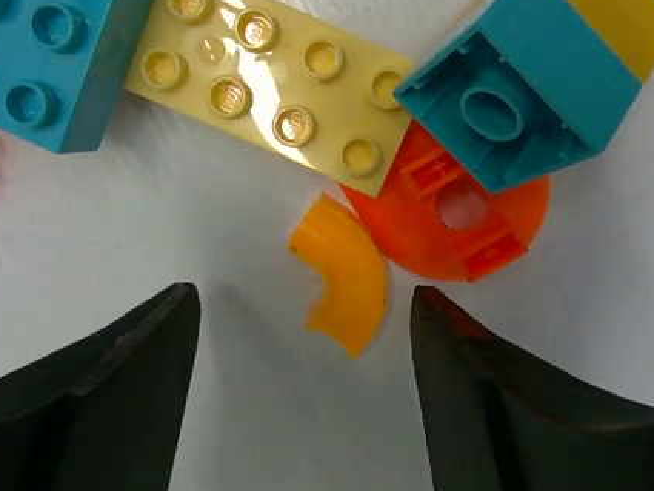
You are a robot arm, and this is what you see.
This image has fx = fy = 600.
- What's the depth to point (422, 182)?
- 0.135 m
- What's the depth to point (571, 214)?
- 0.152 m
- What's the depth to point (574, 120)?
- 0.100 m
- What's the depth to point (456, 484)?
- 0.099 m
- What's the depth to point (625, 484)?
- 0.049 m
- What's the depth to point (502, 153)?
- 0.124 m
